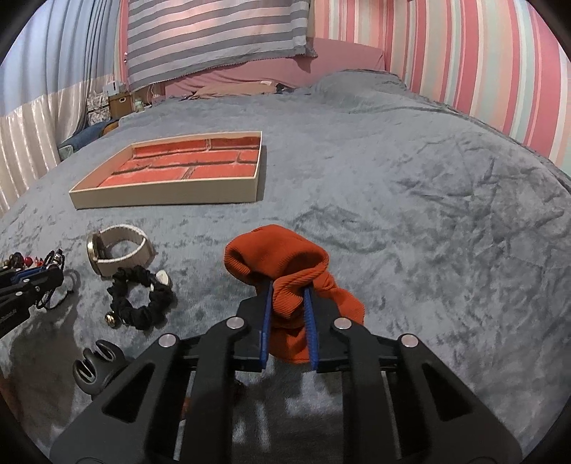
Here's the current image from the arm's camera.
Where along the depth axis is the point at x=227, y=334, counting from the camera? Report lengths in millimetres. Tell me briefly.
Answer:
The camera sees the point at x=227, y=334 at a depth of 68 millimetres.
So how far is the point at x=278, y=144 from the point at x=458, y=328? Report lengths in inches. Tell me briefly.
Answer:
The point at x=278, y=144 and the point at x=458, y=328 are 18.2 inches apart.
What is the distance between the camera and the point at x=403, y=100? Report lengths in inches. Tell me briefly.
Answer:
Looking through the camera, the point at x=403, y=100 is about 21.0 inches away.
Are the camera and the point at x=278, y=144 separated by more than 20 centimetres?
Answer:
Yes.
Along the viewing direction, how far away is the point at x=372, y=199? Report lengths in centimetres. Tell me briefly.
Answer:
The distance between the lens and the point at x=372, y=199 is 27.5 centimetres.
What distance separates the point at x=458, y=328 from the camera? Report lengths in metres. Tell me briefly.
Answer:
Along the camera's viewing axis, the point at x=458, y=328 is 0.135 metres out.
